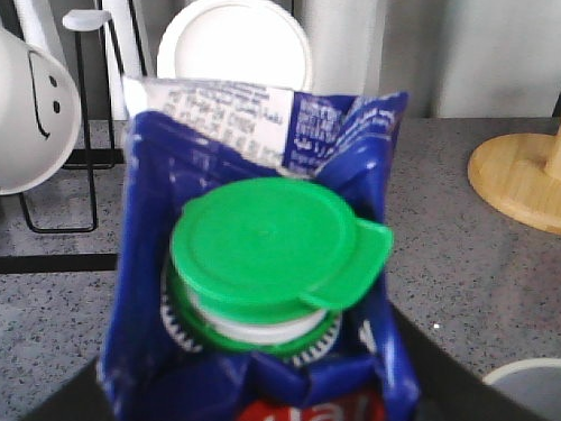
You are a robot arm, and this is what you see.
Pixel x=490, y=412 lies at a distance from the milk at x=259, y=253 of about 4 centimetres.
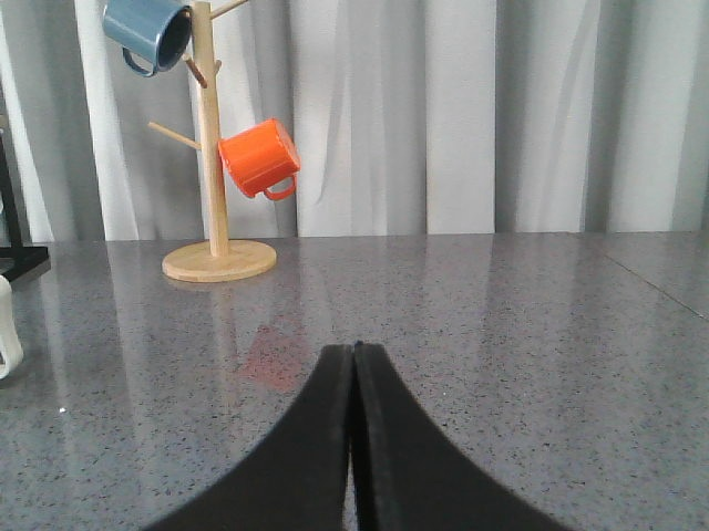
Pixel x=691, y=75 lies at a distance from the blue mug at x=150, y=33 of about 65 centimetres.
